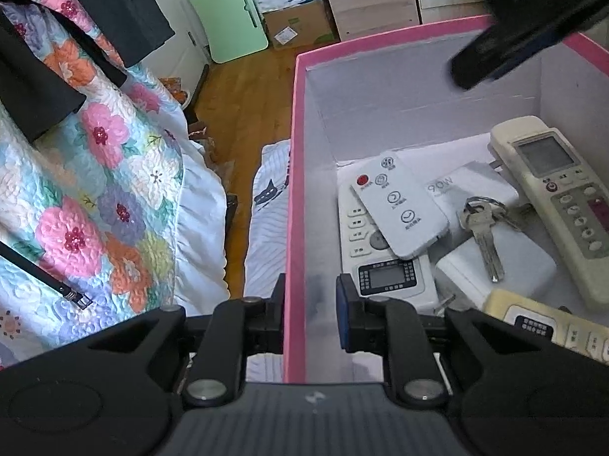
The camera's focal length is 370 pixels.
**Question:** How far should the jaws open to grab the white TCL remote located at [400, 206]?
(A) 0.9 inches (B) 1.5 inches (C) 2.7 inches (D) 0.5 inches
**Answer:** B

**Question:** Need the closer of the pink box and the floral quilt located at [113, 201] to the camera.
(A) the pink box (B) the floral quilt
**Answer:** A

